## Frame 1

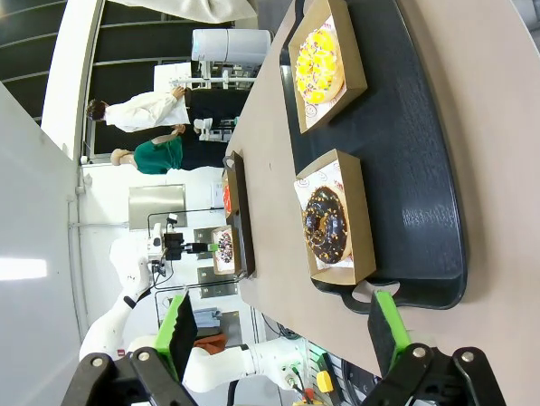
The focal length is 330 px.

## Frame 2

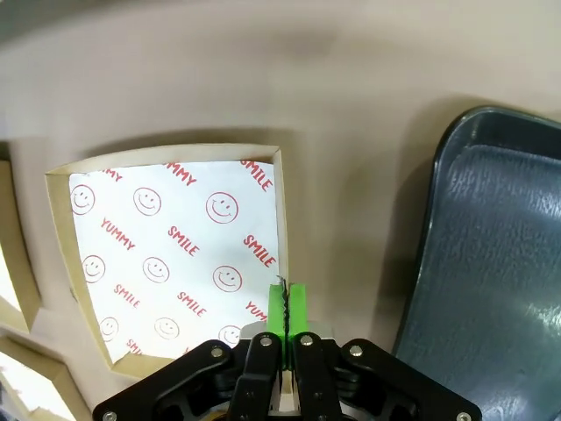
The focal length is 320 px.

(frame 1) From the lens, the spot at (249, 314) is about 422.2 centimetres away.
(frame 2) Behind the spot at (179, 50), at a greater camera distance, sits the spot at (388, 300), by 3.7 centimetres.
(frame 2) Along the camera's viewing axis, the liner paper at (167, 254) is 16.8 centimetres out.
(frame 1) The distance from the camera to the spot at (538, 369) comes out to 14.6 centimetres.
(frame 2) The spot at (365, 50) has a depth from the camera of 13.3 centimetres.
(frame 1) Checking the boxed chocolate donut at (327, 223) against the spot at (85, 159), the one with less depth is the boxed chocolate donut at (327, 223).
